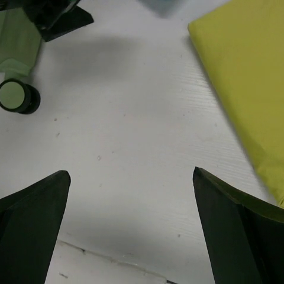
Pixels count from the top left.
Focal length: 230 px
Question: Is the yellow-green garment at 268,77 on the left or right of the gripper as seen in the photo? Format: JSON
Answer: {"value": "right"}

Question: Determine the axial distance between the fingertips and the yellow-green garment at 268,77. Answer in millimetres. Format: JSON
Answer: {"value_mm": 189}

